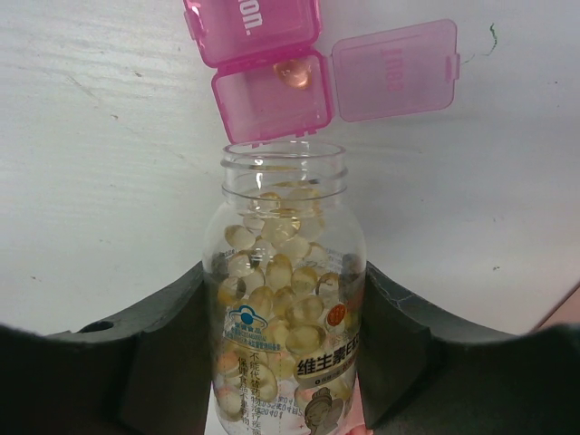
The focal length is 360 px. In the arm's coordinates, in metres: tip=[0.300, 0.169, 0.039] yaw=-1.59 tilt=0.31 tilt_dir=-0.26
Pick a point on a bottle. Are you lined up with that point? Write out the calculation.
Bottle: at (285, 256)
Spot straight below the gripper: (285, 258)
Gap right in the image ≈ -0.003 m
Gap up in the image ≈ 0.035 m
Image right, in the arm's axes = (cos(yaw), sin(yaw)) = (cos(-1.59), sin(-1.59)) = (-0.019, -1.000)
Image up, in the arm's axes = (-sin(yaw), cos(yaw)) = (1.000, -0.019)
Move = gap right × image right + gap up × image up = -0.003 × (-0.019, -1.000) + 0.035 × (1.000, -0.019) = (0.035, 0.002) m
New position = tip + move = (0.300, 0.169) + (0.035, 0.002) = (0.335, 0.171) m
Distance to move = √(0.035² + 0.002²) = 0.035 m
Lined up (within 0.02 m)? 0.035 ≥ 0.02, so no
